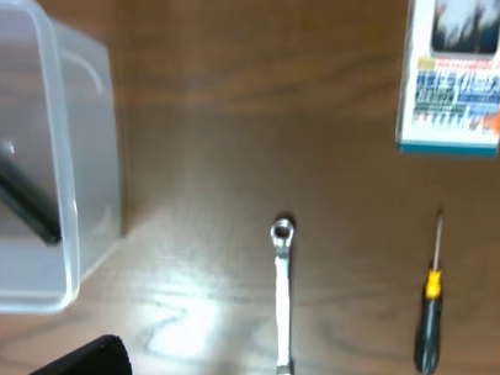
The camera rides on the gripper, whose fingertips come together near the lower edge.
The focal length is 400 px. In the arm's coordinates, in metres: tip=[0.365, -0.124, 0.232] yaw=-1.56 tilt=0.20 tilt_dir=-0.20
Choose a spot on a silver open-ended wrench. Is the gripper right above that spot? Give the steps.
Silver open-ended wrench: pixel (283, 226)
Spot straight below the gripper: (298, 194)
Error right in the image ≈ -0.012 m
Error up in the image ≈ -0.027 m
Image right, in the arm's axes = (cos(yaw), sin(yaw)) = (cos(-1.56), sin(-1.56)) = (0.011, -1.000)
Image up, in the arm's axes = (-sin(yaw), cos(yaw)) = (1.000, 0.011)
Move = error right * image right + error up * image up = -0.012 * (0.011, -1.000) + (-0.027) * (1.000, 0.011) = (-0.027, 0.012) m
Target = tip + move = (0.365, -0.124) + (-0.027, 0.012) = (0.338, -0.112) m
Distance to move = sqrt((-0.027)^2 + 0.012^2) = 0.030 m
Lined up (within 0.02 m)? 0.030 >= 0.02, so no
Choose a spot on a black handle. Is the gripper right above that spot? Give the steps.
Black handle: pixel (429, 331)
Spot straight below the gripper: (298, 194)
Error right in the image ≈ 0.115 m
Error up in the image ≈ -0.119 m
Image right, in the arm's axes = (cos(yaw), sin(yaw)) = (cos(-1.56), sin(-1.56)) = (0.011, -1.000)
Image up, in the arm's axes = (-sin(yaw), cos(yaw)) = (1.000, 0.011)
Move = error right * image right + error up * image up = 0.115 * (0.011, -1.000) + (-0.119) * (1.000, 0.011) = (-0.118, -0.116) m
Target = tip + move = (0.365, -0.124) + (-0.118, -0.116) = (0.247, -0.240) m
Distance to move = sqrt((-0.118)^2 + (-0.116)^2) = 0.165 m
Lined up (within 0.02 m)? 0.165 >= 0.02, so no
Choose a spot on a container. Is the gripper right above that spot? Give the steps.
Container: pixel (12, 67)
Spot straight below the gripper: (298, 194)
Error right in the image ≈ -0.219 m
Error up in the image ≈ 0.099 m
Image right, in the arm's axes = (cos(yaw), sin(yaw)) = (cos(-1.56), sin(-1.56)) = (0.011, -1.000)
Image up, in the arm's axes = (-sin(yaw), cos(yaw)) = (1.000, 0.011)
Move = error right * image right + error up * image up = -0.219 * (0.011, -1.000) + 0.099 * (1.000, 0.011) = (0.097, 0.220) m
Target = tip + move = (0.365, -0.124) + (0.097, 0.220) = (0.462, 0.096) m
Distance to move = sqrt(0.097^2 + 0.220^2) = 0.240 m
Lined up (within 0.02 m)? 0.240 >= 0.02, so no
